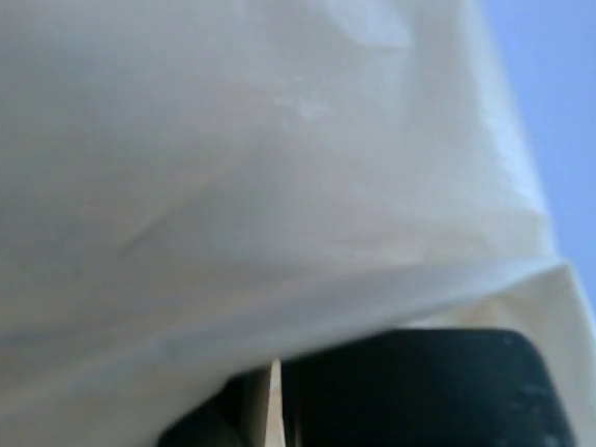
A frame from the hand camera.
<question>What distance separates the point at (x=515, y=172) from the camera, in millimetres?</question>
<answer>about 265 mm</answer>
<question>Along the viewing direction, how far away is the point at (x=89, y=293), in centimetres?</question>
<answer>about 17.5 cm</answer>
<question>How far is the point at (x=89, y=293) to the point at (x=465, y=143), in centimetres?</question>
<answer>about 23.2 cm</answer>
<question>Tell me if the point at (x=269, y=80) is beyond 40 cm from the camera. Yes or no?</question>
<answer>no</answer>
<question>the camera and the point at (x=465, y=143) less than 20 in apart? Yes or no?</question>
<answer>yes</answer>
